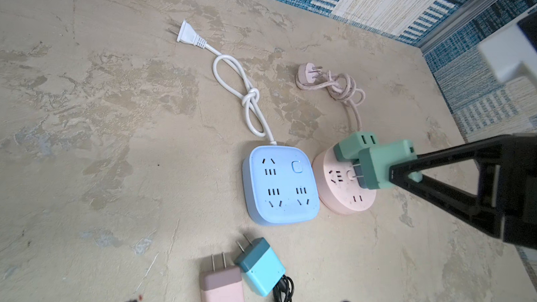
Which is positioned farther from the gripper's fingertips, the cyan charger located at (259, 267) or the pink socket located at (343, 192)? pink socket
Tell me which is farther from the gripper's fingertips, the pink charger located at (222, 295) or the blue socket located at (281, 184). blue socket
